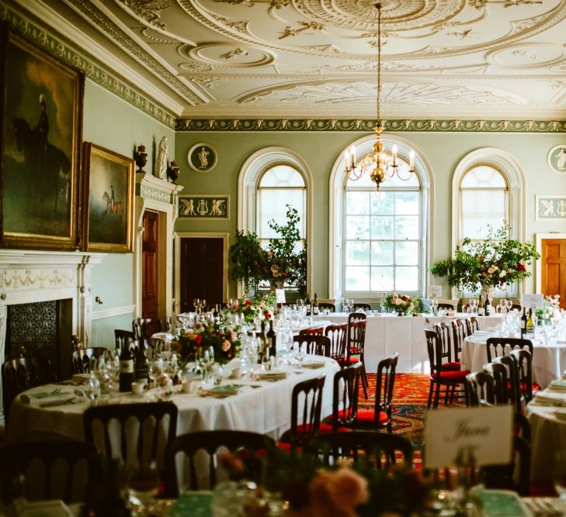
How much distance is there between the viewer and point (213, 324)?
5152 mm

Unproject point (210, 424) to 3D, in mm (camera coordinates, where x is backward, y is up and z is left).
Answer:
(-4062, -1082, 470)

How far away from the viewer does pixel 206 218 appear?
12.0 meters

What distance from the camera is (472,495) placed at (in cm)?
178

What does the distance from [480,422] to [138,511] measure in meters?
1.18

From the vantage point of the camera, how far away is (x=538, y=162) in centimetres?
1174

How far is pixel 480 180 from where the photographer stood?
40.3ft

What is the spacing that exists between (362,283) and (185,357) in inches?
312

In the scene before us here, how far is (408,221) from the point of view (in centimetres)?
1245

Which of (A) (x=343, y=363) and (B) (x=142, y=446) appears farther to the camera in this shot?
(A) (x=343, y=363)

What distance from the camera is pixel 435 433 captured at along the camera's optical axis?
1854 millimetres

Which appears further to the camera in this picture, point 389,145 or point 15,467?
point 389,145

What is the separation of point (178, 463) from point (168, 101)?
820 cm

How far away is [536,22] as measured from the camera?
7.35 meters

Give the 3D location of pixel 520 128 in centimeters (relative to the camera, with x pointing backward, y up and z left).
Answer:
(-1179, 247, -449)

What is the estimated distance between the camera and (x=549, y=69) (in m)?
9.27

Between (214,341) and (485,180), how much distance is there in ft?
29.3

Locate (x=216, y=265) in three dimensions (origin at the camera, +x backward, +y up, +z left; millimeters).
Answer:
(-12062, -135, 1291)

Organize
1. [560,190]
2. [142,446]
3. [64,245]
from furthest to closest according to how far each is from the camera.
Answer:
[560,190], [64,245], [142,446]

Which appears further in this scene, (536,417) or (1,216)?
(1,216)

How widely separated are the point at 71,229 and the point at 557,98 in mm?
8459

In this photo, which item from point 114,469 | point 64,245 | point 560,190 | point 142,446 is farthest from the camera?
point 560,190

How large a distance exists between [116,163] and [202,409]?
224 inches
